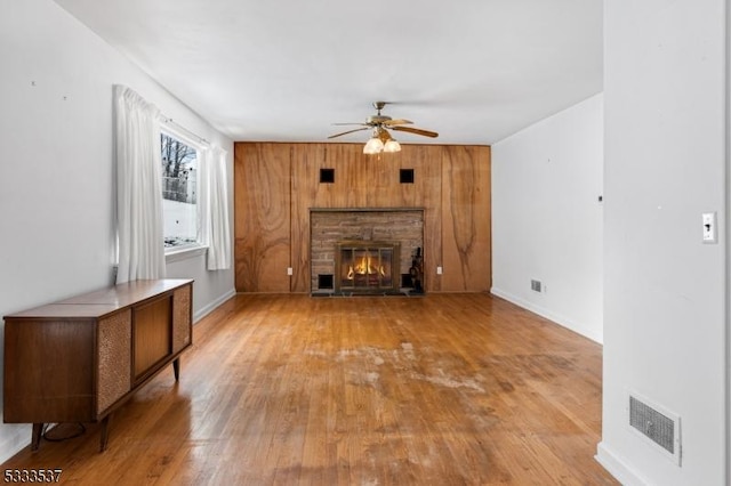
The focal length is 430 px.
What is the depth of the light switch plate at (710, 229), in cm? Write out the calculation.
Edges: (709, 212), (709, 242)
Actual size ≈ 10.7 cm
Apparent size = 242 - 212 = 30 px
Distance = focal length * actual size / apparent size = 430 * 10.7 / 30 = 153.4 cm
